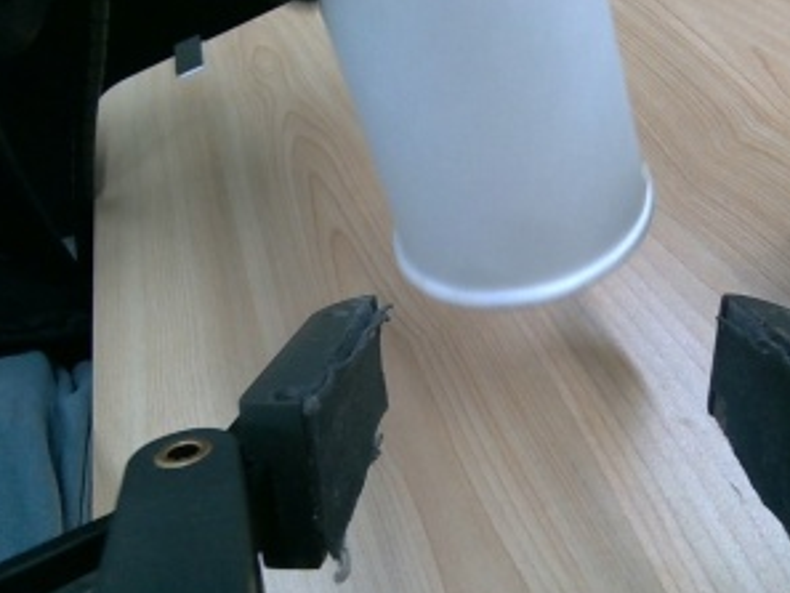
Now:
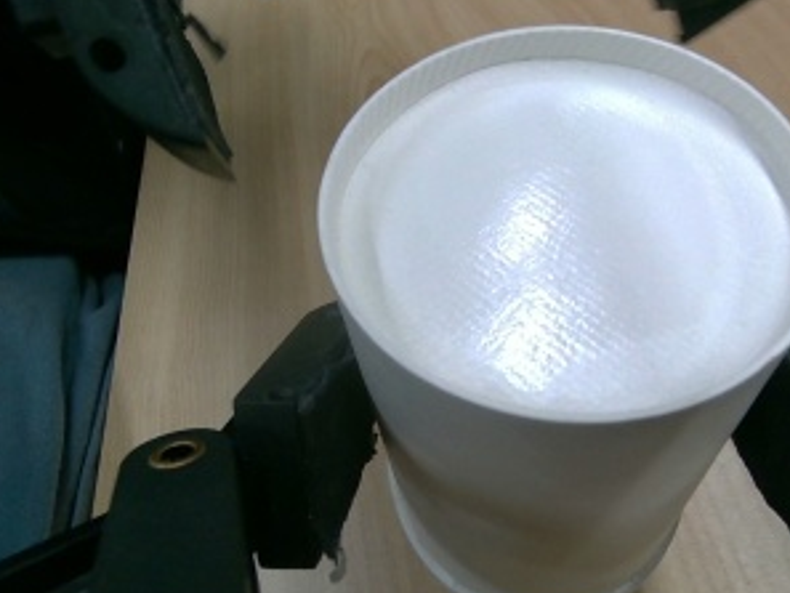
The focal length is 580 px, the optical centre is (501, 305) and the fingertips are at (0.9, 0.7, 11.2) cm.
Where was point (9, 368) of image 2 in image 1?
[0, 456]
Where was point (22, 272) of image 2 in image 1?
out of view
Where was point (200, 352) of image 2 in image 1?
[174, 395]
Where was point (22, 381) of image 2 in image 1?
[14, 466]
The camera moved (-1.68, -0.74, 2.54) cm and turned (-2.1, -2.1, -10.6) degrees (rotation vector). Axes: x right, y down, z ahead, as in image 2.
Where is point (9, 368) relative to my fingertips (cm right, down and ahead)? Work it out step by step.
Same point in image 1: (0, 456)
Lens distortion: small
With the camera's turn undone = (0, 456) rotated by (2.1, 2.1, 10.6) degrees = (22, 340)
Shift in y = 340 - 368 = -28 px
Pixels from centre = 340 - 305 = 35 px
Depth = (focal length × move down - pixels from centre × move ahead) / shift = (580 × (-0.74) - 35 × 2.54) / (-28) = (-429.2 - 88.9) / (-28) = -518.1 / (-28) = 18.5 cm
Right of the camera ≈ -15.9 cm
Down from the camera ≈ 2.0 cm
Offset = (right, down, depth) - fingertips = (-15.9, 2.0, 18.5) - (0.9, 0.7, 11.2) = (-16.8, 1.3, 7.3) cm
Between the fingers? no
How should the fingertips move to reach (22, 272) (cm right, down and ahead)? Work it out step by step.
Same point in image 1: out of view, so can't triangulate
Depth ≈ 24.8 cm
Right of the camera ≈ -20.7 cm
Down from the camera ≈ -1.4 cm
Offset = (right, down, depth) - fingertips = (-20.7, -1.4, 24.8) - (0.9, 0.7, 11.2) = (-21.6, -2.1, 13.6) cm
Between the fingers? no
